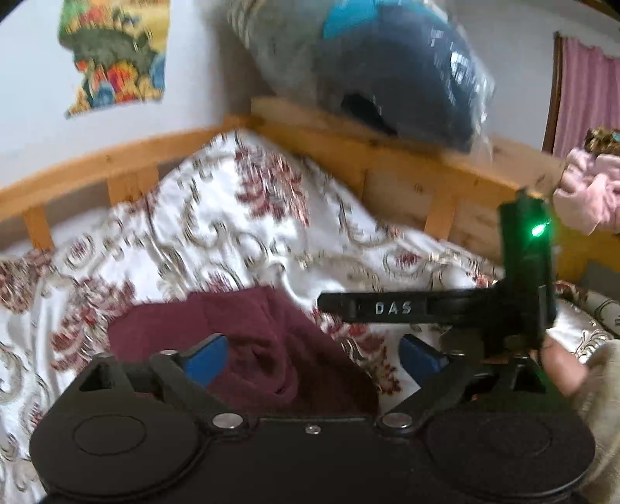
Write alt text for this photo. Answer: A gripper camera's view of a dark red cloth lying on a patterned fabric, with a wooden rail behind.
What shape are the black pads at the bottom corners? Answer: They are rounded, roughly like discs.
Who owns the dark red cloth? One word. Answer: Unknown
Can you tell how far the wooden bed rail at <388, 155> is from the camera? Answer: ~18.9 inches.
